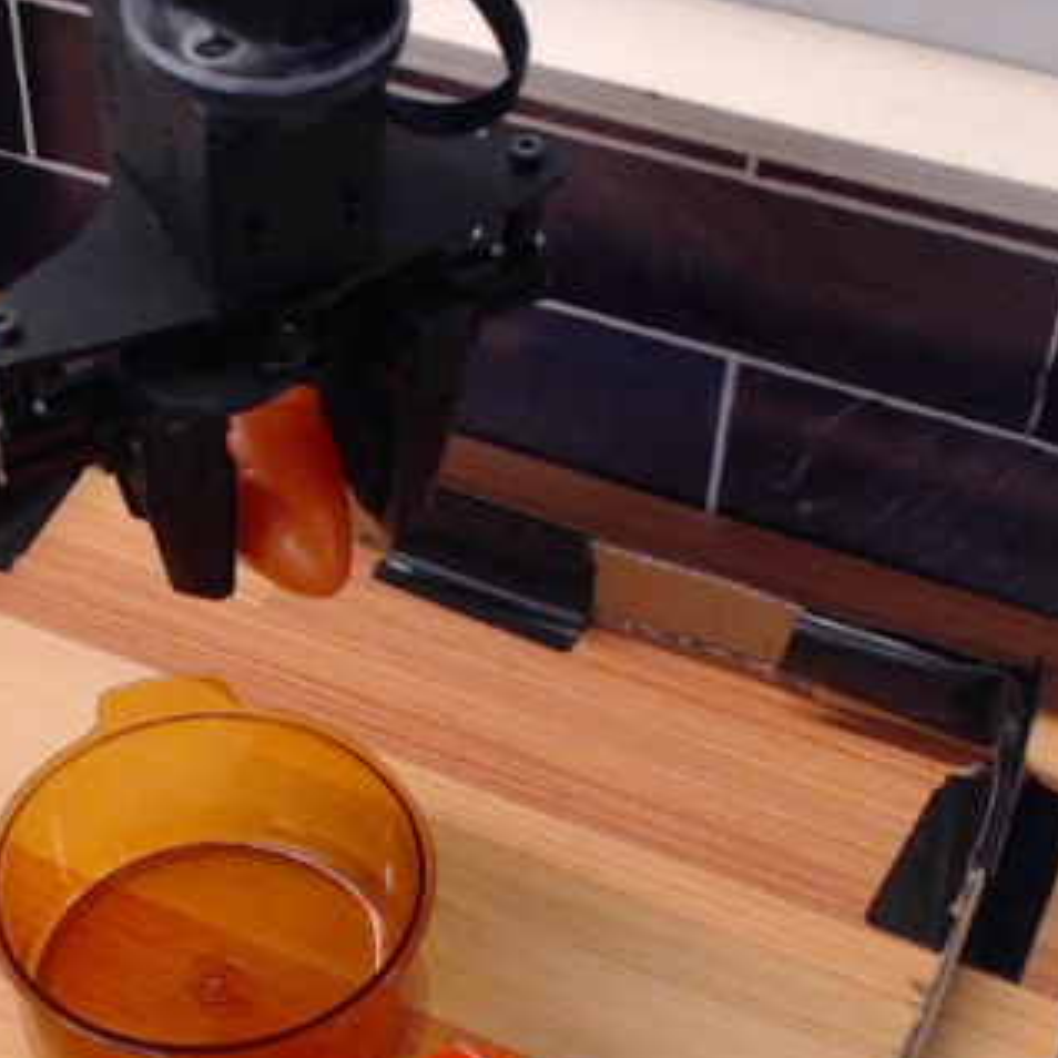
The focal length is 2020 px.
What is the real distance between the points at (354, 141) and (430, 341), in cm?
4.5
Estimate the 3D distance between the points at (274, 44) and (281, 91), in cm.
0.6
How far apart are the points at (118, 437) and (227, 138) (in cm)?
6.0
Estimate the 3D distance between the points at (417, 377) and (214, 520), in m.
0.042
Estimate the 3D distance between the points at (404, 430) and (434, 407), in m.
0.006
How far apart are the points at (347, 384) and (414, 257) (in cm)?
3.4
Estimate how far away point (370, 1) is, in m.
0.280
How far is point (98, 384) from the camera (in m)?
0.326
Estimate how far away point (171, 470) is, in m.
0.327
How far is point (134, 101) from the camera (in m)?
0.309
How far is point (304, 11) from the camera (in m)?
0.268
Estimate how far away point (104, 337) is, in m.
0.307
